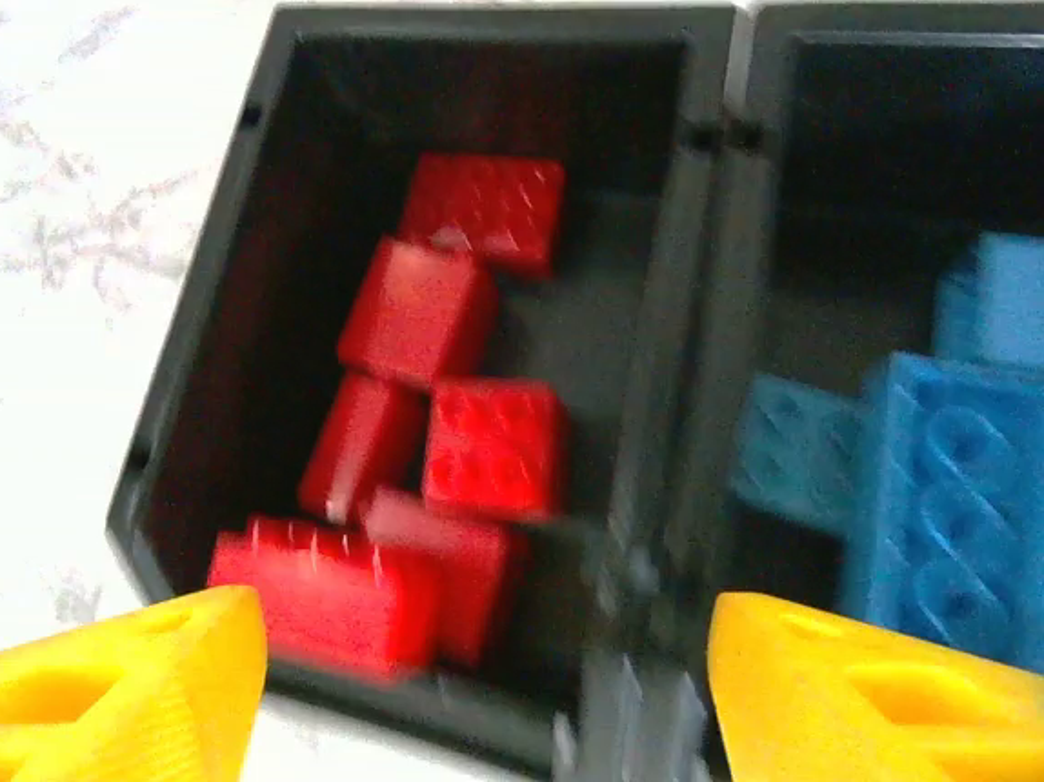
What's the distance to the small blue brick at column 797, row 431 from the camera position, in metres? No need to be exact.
0.18
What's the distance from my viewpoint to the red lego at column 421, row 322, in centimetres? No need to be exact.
20
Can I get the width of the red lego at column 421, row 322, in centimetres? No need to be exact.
4
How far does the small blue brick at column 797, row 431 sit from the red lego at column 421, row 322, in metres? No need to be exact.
0.10
